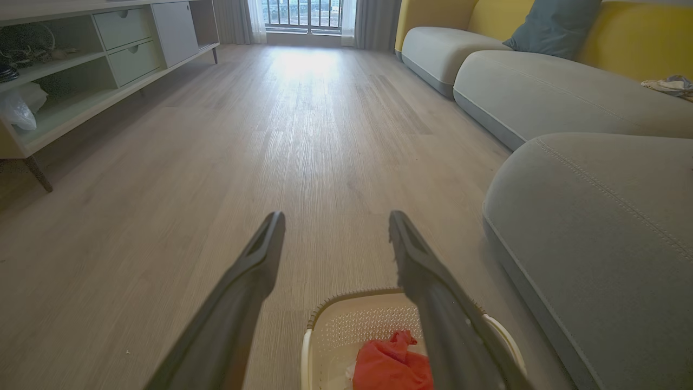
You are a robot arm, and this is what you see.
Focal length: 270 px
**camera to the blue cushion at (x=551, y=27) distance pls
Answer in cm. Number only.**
133.9

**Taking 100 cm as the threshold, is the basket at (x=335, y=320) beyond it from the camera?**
no

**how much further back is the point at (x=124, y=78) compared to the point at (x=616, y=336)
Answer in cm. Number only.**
71.8

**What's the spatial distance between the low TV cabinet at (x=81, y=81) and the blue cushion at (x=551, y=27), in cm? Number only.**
220.2

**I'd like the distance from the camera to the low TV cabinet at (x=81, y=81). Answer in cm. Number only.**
99.9

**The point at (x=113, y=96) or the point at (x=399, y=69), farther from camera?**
point at (x=399, y=69)

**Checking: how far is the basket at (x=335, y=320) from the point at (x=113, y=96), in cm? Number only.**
118.9

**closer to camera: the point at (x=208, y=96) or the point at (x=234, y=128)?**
point at (x=234, y=128)

